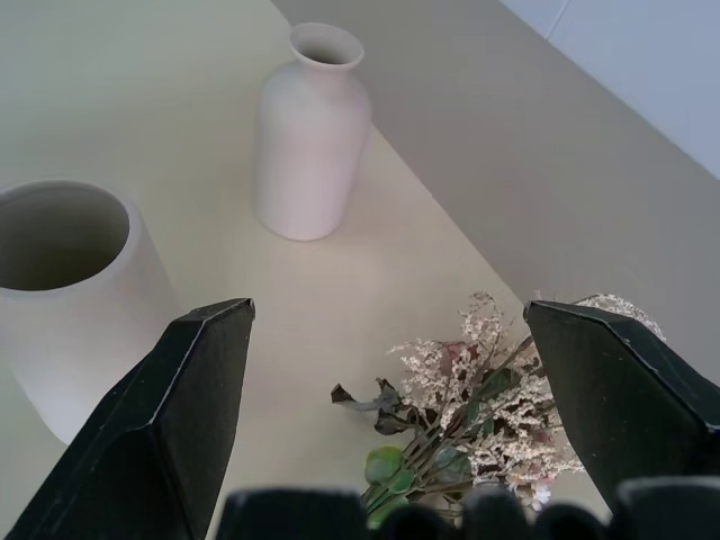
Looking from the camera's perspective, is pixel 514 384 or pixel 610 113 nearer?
pixel 514 384

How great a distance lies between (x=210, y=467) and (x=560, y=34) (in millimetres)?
741

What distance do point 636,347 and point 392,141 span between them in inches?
16.66

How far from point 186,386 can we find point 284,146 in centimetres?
23.8

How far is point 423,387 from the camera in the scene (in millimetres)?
247

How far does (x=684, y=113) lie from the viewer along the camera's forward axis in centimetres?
54.2

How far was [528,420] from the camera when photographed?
0.228 m

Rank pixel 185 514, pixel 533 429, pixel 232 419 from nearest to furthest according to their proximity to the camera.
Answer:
1. pixel 185 514
2. pixel 232 419
3. pixel 533 429

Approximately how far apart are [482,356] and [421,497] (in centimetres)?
8.4

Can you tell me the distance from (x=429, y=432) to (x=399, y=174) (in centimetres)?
26.7

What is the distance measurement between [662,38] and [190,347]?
0.681 metres

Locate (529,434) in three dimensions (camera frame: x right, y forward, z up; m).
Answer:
(0.090, 0.229, -0.086)

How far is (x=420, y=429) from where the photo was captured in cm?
24.1

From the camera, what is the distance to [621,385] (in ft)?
0.232

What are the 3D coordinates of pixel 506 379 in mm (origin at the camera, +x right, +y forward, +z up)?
(85, 248, -62)

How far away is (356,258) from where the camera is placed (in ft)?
1.185

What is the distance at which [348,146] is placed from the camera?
0.950ft

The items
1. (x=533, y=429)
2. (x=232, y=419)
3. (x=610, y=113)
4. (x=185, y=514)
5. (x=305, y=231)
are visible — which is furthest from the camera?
(x=610, y=113)

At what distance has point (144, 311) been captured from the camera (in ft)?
0.546

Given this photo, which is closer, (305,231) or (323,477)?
(323,477)

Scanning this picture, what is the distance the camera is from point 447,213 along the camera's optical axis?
42.3 cm

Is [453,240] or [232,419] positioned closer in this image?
[232,419]

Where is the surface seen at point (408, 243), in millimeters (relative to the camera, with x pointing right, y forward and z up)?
(46, 386, 22)
